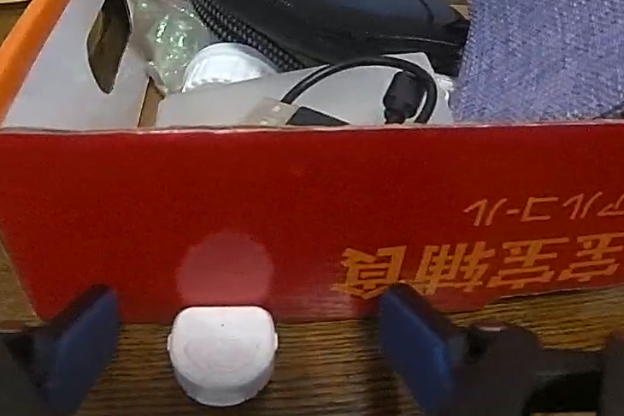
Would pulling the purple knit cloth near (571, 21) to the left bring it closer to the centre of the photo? yes
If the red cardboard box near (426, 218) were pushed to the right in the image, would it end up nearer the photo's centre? no
